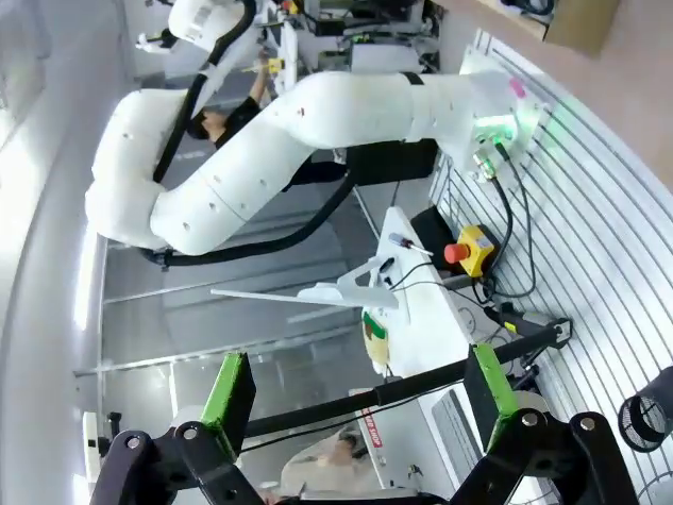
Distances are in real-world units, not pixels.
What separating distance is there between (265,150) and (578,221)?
460 mm

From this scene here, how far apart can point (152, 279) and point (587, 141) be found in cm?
370.5

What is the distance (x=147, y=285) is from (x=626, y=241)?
370.2cm

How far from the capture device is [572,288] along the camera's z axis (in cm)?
53.3

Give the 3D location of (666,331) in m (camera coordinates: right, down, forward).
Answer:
(0.445, 0.103, 0.377)

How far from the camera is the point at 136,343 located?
2978 mm

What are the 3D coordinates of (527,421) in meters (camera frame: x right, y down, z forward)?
(0.053, 0.047, 0.091)

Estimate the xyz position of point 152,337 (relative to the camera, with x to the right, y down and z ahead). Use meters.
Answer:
(-1.592, 0.730, 3.041)

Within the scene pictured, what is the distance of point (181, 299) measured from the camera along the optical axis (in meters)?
3.313

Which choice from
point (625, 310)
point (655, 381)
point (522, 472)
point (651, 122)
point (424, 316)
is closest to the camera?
point (522, 472)

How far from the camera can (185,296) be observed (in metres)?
3.336

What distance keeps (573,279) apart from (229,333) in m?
2.954

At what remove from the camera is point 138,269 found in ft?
11.521

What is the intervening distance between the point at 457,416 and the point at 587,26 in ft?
2.441

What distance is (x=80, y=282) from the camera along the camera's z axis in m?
2.739

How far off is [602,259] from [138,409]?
3.124 metres

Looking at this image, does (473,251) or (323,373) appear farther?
(323,373)

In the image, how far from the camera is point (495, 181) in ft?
1.980

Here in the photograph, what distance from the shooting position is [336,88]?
471mm

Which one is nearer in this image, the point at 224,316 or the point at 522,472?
the point at 522,472

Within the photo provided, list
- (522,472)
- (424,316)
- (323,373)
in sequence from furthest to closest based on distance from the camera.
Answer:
(323,373) → (424,316) → (522,472)

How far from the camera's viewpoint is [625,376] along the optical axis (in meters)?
0.454

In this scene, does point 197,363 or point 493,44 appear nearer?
point 493,44
